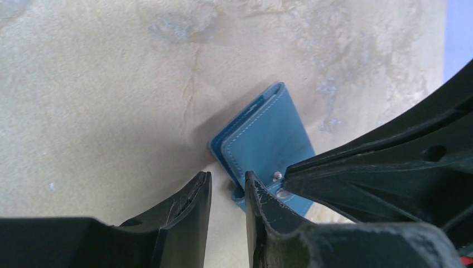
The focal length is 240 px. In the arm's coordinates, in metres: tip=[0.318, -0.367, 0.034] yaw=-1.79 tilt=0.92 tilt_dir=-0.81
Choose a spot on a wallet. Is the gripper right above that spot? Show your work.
Wallet: pixel (261, 143)
Going straight down, the gripper lands at: (209, 169)
Gap right in the image: about 0.031 m
Gap up in the image: about 0.017 m
Image right, in the arm's axes = (cos(yaw), sin(yaw)) = (cos(-1.79), sin(-1.79)) = (-0.217, -0.976)
Image up, in the arm's axes = (-sin(yaw), cos(yaw)) = (0.976, -0.217)
Move = gap right * image right + gap up * image up = 0.031 * (-0.217, -0.976) + 0.017 * (0.976, -0.217) = (0.010, -0.034) m
Target = tip + move = (0.318, -0.367) + (0.010, -0.034) = (0.328, -0.401) m
Length of the move = sqrt(0.010^2 + (-0.034)^2) = 0.035 m
Lined up (within 0.02 m)? 0.035 >= 0.02, so no
